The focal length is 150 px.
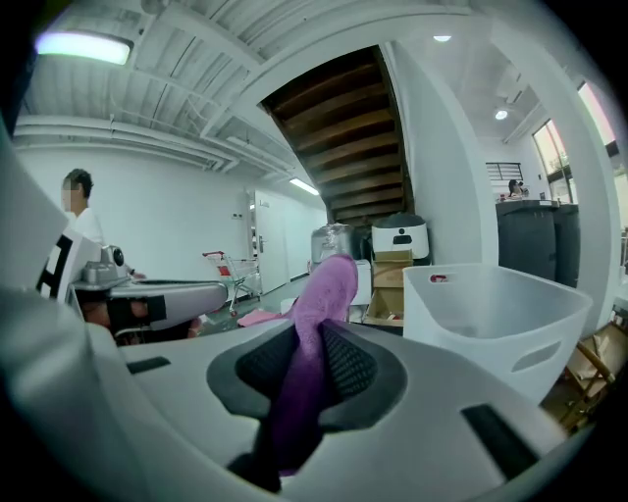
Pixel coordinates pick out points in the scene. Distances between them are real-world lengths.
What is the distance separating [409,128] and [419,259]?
1468 mm

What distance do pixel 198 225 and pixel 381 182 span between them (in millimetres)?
2652

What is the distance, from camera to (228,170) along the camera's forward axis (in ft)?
6.823

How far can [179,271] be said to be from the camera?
1.547m

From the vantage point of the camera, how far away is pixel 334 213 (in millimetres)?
2611

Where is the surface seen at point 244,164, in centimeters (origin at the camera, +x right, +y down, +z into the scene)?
(-125.4, -154.2, 240.2)

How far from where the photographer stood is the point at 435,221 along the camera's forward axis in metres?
1.109

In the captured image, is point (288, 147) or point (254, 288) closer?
point (288, 147)

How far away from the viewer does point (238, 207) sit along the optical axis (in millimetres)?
2426

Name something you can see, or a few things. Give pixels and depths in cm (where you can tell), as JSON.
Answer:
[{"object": "empty basket", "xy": [490, 310]}, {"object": "purple towel", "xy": [319, 295], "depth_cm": 10.6}]

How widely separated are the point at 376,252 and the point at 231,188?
8.136 feet

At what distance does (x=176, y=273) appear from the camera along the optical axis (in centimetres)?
150.8

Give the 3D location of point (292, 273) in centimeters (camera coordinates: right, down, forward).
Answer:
(-48.2, 64.7, 360.9)

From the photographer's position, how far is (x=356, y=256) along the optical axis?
1.654 metres

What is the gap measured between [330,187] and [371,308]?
1.834m

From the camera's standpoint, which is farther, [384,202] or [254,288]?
[254,288]

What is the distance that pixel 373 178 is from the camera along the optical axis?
1868mm

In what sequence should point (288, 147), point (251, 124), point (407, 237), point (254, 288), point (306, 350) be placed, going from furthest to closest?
point (254, 288), point (288, 147), point (251, 124), point (407, 237), point (306, 350)
